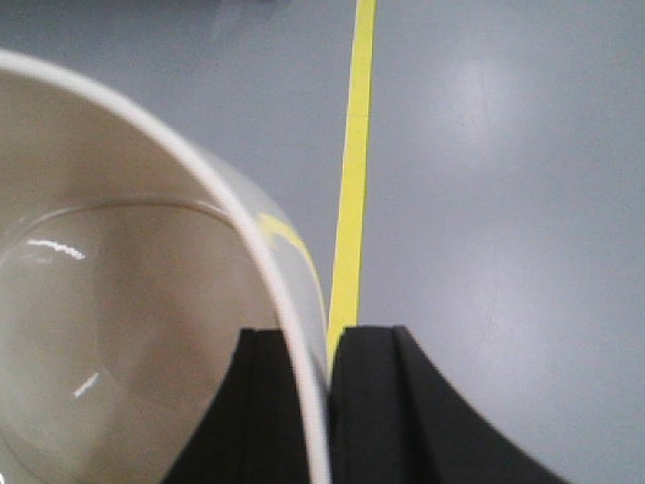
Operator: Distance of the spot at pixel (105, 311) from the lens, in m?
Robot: It's roughly 0.197 m from the lens.
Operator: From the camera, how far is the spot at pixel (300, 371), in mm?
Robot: Estimated at 97 mm.
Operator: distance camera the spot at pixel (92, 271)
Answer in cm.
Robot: Depth: 19.1 cm.
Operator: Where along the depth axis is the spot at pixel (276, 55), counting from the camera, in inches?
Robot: Around 64.1 in.
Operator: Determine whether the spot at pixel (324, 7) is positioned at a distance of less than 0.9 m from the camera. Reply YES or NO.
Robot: NO
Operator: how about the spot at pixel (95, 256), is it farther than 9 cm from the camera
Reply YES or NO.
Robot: YES
